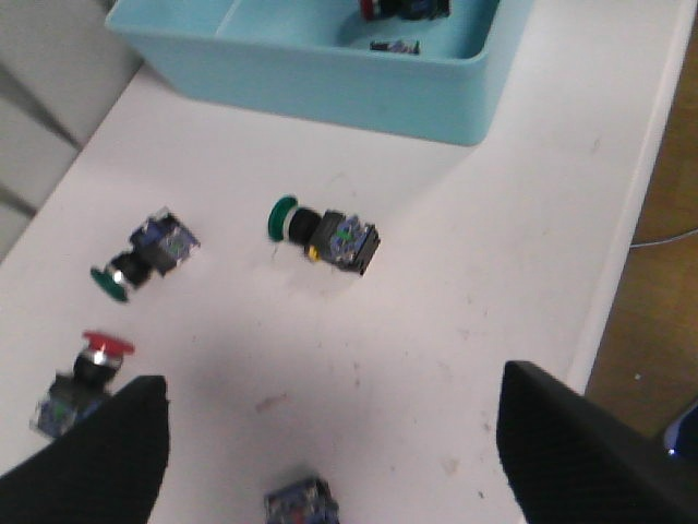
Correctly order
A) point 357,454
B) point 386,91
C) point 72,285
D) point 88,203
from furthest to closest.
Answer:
point 88,203
point 72,285
point 386,91
point 357,454

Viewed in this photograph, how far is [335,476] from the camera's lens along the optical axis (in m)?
0.329

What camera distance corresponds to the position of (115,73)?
1.691 feet

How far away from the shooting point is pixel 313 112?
17.17 inches

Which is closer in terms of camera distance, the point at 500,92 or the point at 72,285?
the point at 500,92

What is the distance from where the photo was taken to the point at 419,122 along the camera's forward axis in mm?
392

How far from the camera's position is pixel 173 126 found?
1.616ft

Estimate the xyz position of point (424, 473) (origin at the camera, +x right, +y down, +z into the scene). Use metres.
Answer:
(0.044, 0.138, 0.317)

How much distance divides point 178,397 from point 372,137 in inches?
9.57

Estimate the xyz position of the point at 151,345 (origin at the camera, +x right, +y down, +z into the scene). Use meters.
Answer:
(-0.148, 0.080, 0.401)

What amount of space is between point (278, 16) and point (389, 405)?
37.9 centimetres

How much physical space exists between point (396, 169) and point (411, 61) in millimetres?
103

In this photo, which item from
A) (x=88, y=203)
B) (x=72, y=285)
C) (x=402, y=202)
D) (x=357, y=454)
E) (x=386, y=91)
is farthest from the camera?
(x=88, y=203)

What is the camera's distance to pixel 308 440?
34.3 cm

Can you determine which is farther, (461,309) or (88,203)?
(88,203)

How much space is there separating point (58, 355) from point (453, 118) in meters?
0.348

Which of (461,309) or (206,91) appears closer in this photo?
(461,309)

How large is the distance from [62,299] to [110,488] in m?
0.413

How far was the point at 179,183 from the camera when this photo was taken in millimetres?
462

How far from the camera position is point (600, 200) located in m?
0.358

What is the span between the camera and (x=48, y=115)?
478 mm

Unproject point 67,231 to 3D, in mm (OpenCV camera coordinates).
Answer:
(-247, -5, 470)

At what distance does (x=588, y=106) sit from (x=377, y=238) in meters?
0.181
